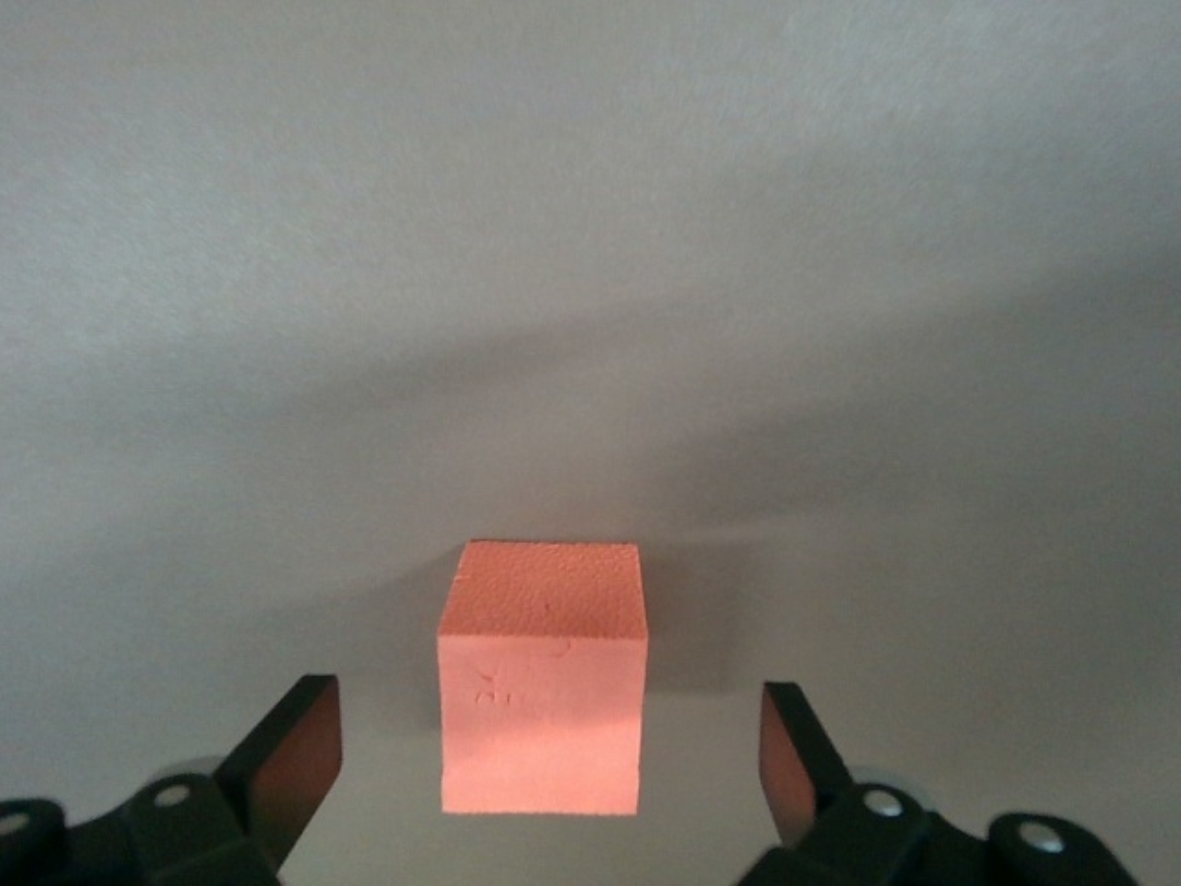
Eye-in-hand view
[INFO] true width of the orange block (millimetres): 56
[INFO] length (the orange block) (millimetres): 81
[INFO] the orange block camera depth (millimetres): 192
